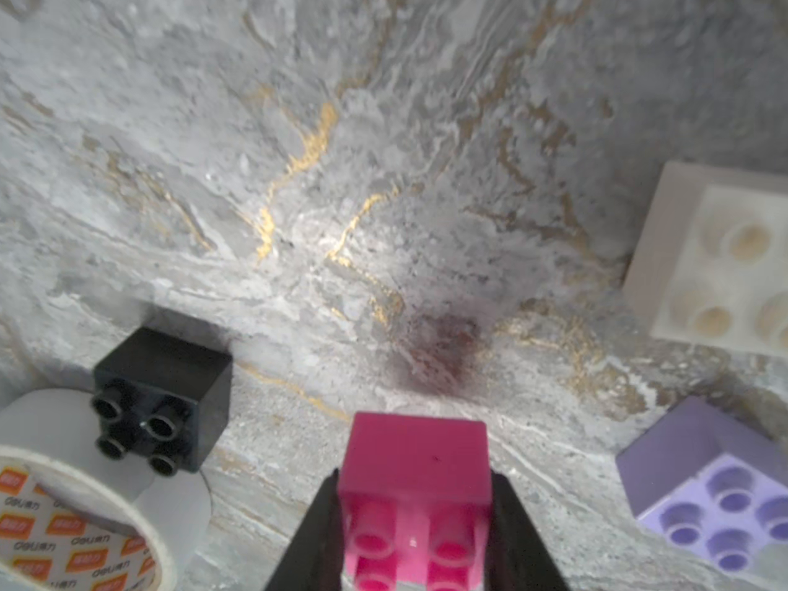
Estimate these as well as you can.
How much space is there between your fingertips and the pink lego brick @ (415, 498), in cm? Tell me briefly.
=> The pink lego brick @ (415, 498) sits 1.2cm from the gripper's fingertips.
